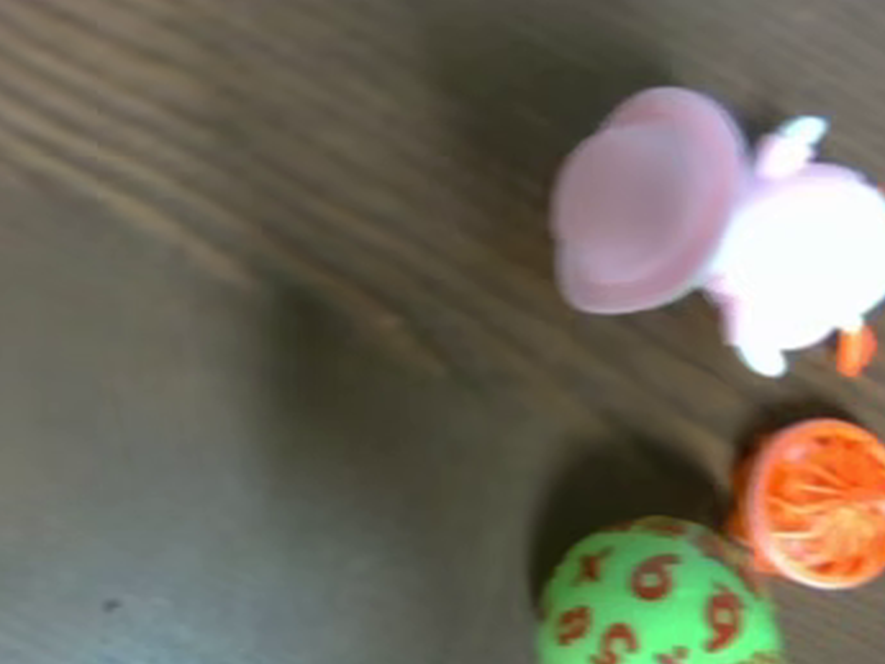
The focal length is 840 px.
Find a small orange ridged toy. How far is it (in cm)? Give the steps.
Position in the image: (822, 506)
Edge pixels: (797, 581), (849, 423)
Size in pixels = sqrt((849 - 797)^2 + (581 - 423)^2) = 166 px
True size ≈ 5.2 cm
Depth = focal length * true size / size in pixels = 840 * 5.2 / 166 = 26.3 cm
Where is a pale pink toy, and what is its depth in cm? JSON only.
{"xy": [770, 232], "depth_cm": 24.3}
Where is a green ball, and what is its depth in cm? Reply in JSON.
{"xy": [663, 660], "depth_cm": 20.2}
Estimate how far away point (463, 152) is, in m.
0.269
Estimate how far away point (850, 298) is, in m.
0.245
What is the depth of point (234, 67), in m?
0.259
